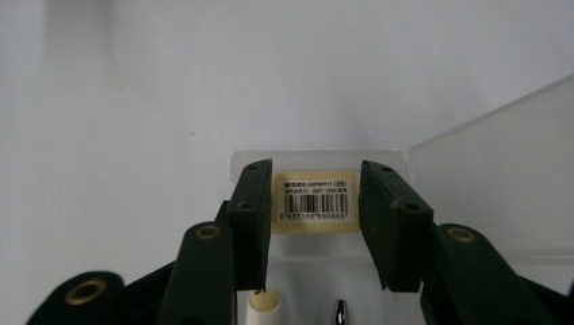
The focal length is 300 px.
Question: need distance pixel <95, 221> to pixel <53, 240>
A: 80 millimeters
B: 40 millimeters
C: 20 millimeters
Answer: C

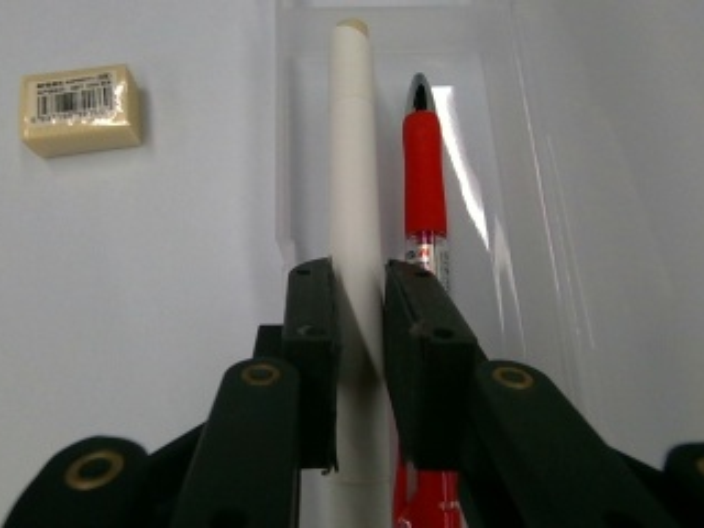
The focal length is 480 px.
Question: need distance pixel <232, 58> to pixel <698, 247>
A: 279 millimeters
B: 159 millimeters
Answer: B

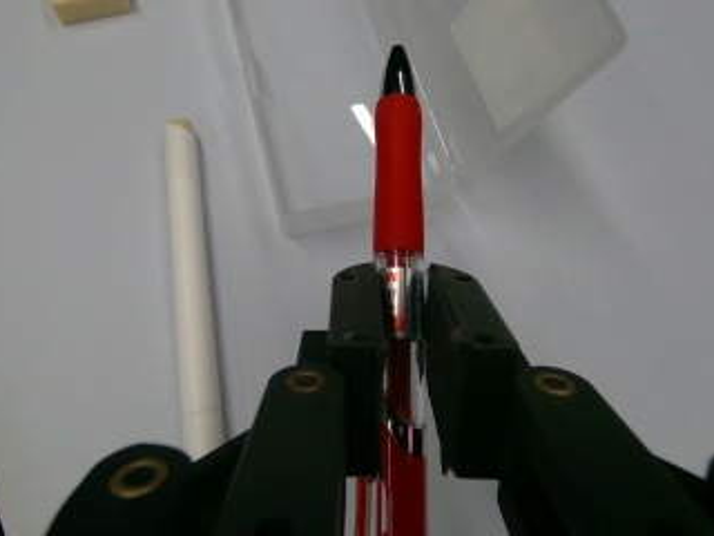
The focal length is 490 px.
Question: need distance pixel <494, 83> to pixel <489, 59>
Answer: 10 millimeters

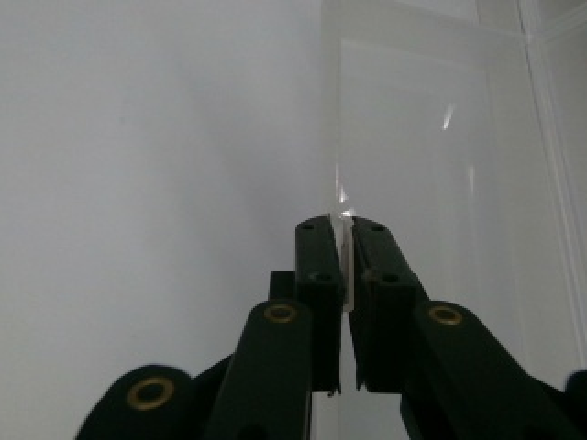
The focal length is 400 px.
Question: need distance pixel <285, 186> to pixel <178, 186>
A: 51 millimeters
B: 77 millimeters
C: 35 millimeters
D: 23 millimeters
Answer: A

